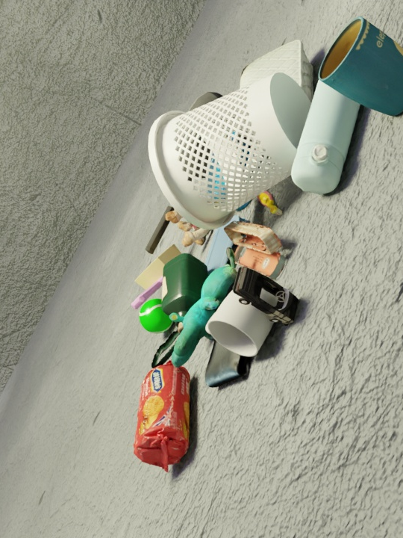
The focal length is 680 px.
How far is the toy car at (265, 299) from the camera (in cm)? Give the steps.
Opposite edges: (236, 276), (295, 315)
Physical size across the view ≈ 8.5 cm
Size in pixels = √((295 − 236)² + (315 − 276)²) = 71 px
Distance from the camera = focal length × physical size ÷ size in pixels = 680 × 8.5 ÷ 71 = 81.4 cm
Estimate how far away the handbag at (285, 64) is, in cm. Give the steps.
Opposite edges: (239, 79), (313, 78)
Physical size across the view ≈ 12.6 cm
Size in pixels = √((313 − 239)² + (79 − 78)²) = 74 px
Distance from the camera = focal length × physical size ÷ size in pixels = 680 × 12.6 ÷ 74 = 115.8 cm
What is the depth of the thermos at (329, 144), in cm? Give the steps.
Opposite edges: (338, 91), (309, 192)
Physical size across the view ≈ 14.1 cm
Size in pixels = √((338 − 309)² + (192 − 91)²) = 105 px
Distance from the camera = focal length × physical size ÷ size in pixels = 680 × 14.1 ÷ 105 = 91.3 cm
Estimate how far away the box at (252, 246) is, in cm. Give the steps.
Opposite edges: (225, 227), (287, 253)
Physical size across the view ≈ 10.0 cm
Size in pixels = √((287 − 225)² + (253 − 227)²) = 67 px
Distance from the camera = focal length × physical size ÷ size in pixels = 680 × 10.0 ÷ 67 = 101.5 cm
